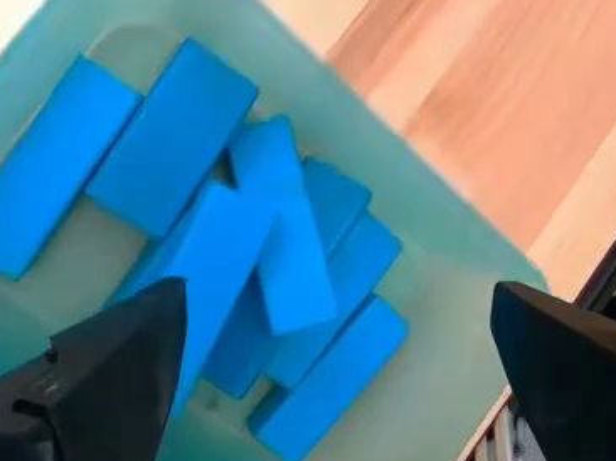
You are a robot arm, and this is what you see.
Poking the blue block @ [22, 202] so it drifts away from the blue rectangular bar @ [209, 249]: right or left side, as the camera sees it? Answer in JSON.
Answer:
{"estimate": "right"}
Which way should the camera turn, right or left, for the blue rectangular bar to leave the frame before whatever is at the centre of the current view does? Answer in JSON.
Answer:
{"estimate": "right"}
If someone said the camera shows the blue block @ [22, 202] on the gripper's right, would you disagree or agree? Answer in JSON.
Answer:
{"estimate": "disagree"}
